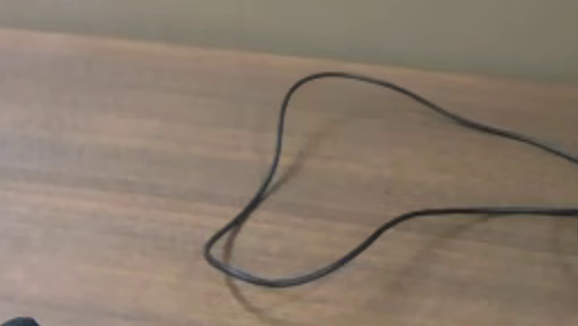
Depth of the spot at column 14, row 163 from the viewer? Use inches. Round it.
20
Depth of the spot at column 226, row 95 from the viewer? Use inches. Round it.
23
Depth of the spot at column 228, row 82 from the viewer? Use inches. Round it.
24
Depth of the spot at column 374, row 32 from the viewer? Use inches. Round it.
25
